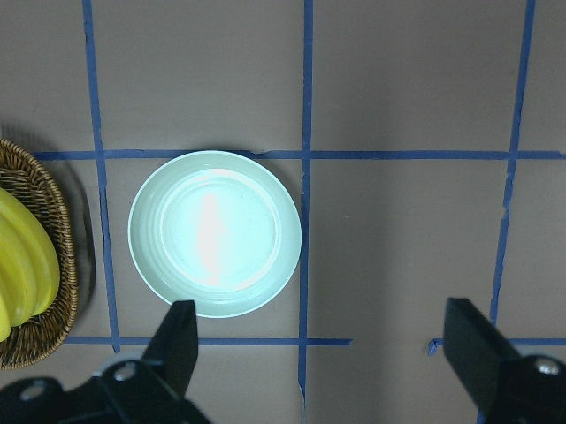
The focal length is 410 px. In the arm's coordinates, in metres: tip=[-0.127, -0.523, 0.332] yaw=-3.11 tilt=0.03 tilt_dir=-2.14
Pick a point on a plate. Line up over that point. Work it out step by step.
Plate: pixel (215, 224)
Spot straight below the gripper: (301, 193)
Gap right in the image ≈ -0.101 m
Gap up in the image ≈ -0.035 m
Image right, in the arm's axes = (cos(yaw), sin(yaw)) = (cos(-3.11), sin(-3.11)) = (-1.000, -0.032)
Image up, in the arm's axes = (-sin(yaw), cos(yaw)) = (0.032, -1.000)
Move = gap right × image right + gap up × image up = -0.101 × (-1.000, -0.032) + (-0.035) × (0.032, -1.000) = (0.100, 0.038) m
Goal = tip + move = (-0.127, -0.523) + (0.100, 0.038) = (-0.027, -0.485) m
Distance to move = √(0.100² + 0.038²) = 0.107 m
Lined up before the move (within 0.02 m)? 0.107 ≥ 0.02, so no
